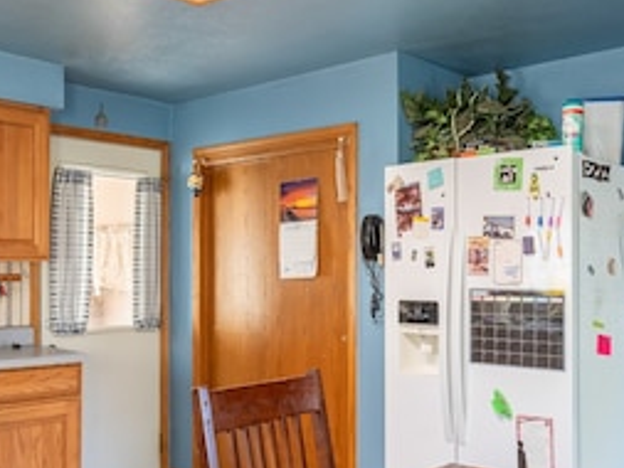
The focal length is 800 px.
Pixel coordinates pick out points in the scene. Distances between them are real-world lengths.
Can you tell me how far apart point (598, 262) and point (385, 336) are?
945mm

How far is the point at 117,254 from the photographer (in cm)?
479

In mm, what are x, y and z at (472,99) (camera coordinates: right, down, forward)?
(695, -562, 3557)

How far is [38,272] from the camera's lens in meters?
4.33

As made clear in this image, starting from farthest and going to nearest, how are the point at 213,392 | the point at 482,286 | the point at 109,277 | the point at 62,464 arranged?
the point at 109,277 > the point at 62,464 > the point at 482,286 > the point at 213,392

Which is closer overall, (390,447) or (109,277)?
(390,447)

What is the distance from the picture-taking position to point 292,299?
4292 millimetres

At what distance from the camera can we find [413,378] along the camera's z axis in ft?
10.9

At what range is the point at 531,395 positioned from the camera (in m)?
2.95

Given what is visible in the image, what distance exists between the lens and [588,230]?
302cm

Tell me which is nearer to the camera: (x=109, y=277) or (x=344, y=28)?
(x=344, y=28)

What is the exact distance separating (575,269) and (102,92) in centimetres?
291

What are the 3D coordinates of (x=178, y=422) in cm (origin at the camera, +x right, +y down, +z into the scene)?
(-83, 118, 488)

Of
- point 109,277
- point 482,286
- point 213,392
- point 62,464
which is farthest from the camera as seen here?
point 109,277

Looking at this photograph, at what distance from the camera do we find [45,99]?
4084 mm

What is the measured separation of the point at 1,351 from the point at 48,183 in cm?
87

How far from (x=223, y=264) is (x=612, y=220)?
233 centimetres

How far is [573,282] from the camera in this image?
2.90 metres

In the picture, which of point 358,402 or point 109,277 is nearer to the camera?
point 358,402

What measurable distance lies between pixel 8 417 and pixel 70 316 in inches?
38.9

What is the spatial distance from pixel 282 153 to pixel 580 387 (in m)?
2.13

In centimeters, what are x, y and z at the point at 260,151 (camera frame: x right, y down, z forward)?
(-28, -43, 449)

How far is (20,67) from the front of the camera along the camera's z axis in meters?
3.99
